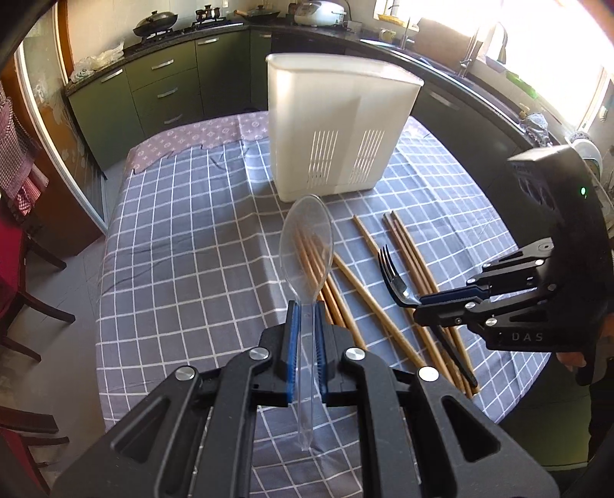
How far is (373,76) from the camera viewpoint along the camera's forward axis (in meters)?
0.149

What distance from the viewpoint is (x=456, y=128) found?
622mm

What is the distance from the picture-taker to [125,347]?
0.167 meters

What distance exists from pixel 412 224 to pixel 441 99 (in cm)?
68.2

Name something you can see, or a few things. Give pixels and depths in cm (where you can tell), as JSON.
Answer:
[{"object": "round tabletop", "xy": [184, 238], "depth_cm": 23.5}, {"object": "patterned mauve cloth", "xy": [200, 134], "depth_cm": 33.9}, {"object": "fork", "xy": [393, 274], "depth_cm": 23.2}, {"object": "clear plastic spoon", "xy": [307, 245]}, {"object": "white plastic holder", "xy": [334, 126], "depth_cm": 19.0}]

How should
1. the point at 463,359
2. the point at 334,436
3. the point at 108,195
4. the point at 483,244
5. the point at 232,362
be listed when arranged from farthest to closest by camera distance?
the point at 108,195
the point at 483,244
the point at 463,359
the point at 334,436
the point at 232,362

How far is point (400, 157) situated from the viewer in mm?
345

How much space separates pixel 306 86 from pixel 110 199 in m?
1.611

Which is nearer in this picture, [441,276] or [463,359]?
[463,359]

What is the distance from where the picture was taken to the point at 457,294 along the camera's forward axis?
0.152m

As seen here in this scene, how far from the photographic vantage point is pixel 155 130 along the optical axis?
49.31 inches

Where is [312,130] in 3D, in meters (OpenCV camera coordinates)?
(0.006, -0.106, 0.188)

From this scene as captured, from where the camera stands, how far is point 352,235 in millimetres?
256

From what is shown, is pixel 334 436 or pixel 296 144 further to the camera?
pixel 296 144

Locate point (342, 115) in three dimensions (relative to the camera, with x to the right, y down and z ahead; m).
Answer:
(0.032, -0.118, 0.180)

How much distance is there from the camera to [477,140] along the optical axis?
58.0 centimetres

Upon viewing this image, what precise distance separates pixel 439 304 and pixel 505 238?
10.99 inches

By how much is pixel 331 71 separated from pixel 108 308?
1.004ft
